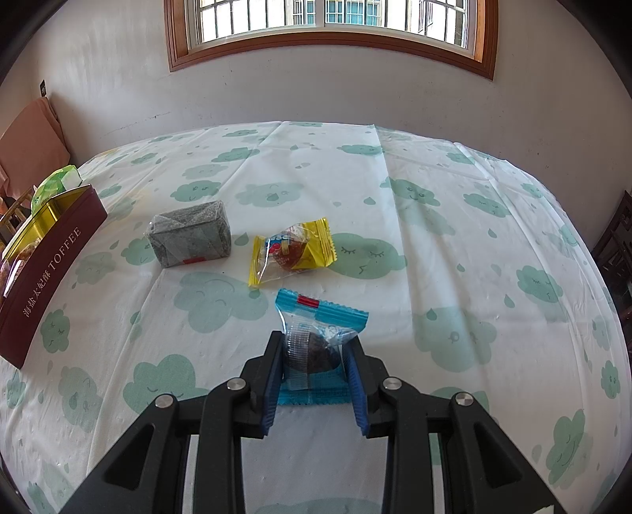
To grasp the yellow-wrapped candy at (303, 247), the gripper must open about 2.8 cm.
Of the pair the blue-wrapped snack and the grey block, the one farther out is the grey block.
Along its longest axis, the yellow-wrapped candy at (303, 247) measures 5.8 cm.
